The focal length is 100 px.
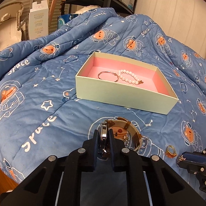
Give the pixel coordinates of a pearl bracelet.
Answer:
(129, 76)

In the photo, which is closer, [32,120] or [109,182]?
[109,182]

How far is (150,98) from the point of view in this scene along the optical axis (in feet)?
0.520

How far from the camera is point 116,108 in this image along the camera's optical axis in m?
0.176

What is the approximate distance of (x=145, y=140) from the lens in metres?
0.136

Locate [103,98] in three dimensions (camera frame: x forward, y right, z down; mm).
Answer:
(173, 1, -9)

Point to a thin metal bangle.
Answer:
[108,75]

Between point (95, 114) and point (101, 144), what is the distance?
63 mm

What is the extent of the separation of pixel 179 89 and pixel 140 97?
255mm

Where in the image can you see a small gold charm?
(124, 139)

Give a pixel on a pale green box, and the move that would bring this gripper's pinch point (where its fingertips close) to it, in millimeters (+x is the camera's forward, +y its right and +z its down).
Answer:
(120, 93), offset (31, 28, -56)

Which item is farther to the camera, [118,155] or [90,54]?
[90,54]

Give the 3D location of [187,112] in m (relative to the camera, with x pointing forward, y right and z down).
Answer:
(0.214, 0.259, 0.025)

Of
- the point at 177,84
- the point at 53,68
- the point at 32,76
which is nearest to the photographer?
the point at 32,76

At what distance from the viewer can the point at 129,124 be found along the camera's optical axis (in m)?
0.134

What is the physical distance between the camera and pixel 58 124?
0.132 meters

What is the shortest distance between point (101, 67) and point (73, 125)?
8.18 inches

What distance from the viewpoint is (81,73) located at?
17.5 cm

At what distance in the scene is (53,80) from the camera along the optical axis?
0.202 meters

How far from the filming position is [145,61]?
383mm

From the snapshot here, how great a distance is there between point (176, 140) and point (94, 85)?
0.190m

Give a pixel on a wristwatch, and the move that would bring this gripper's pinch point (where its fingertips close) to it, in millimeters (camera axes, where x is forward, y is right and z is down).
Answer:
[103,136], offset (-26, -1, -3)
